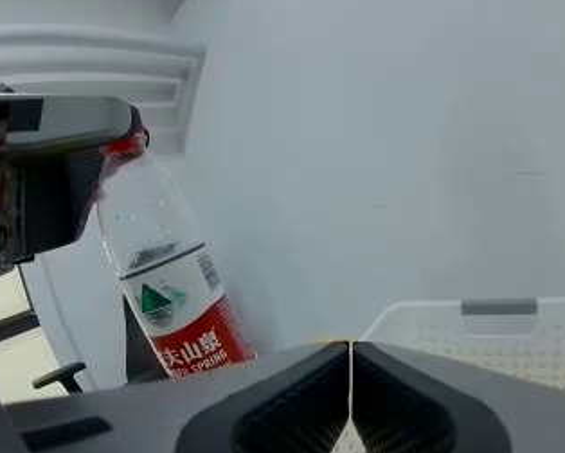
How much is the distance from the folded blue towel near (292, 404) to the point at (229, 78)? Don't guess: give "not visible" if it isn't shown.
not visible
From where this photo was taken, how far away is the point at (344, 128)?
around 84.8 centimetres
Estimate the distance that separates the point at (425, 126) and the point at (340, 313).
around 79.2 centimetres
